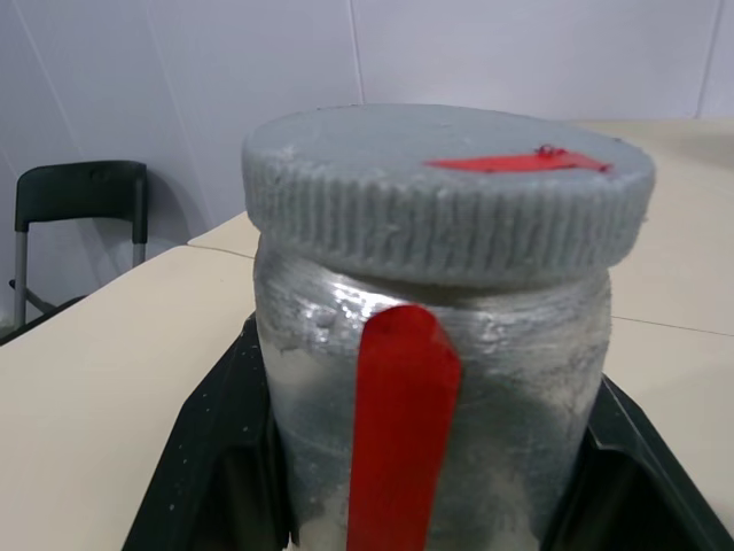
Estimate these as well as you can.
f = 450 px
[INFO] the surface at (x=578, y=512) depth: 6.2 centimetres
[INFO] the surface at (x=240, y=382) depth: 6.5 centimetres
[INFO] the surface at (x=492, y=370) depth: 5.5 centimetres
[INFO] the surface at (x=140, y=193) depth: 85.3 centimetres
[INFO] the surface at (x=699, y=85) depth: 47.5 centimetres
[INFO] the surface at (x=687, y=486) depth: 5.7 centimetres
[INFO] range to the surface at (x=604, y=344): 6.0 centimetres
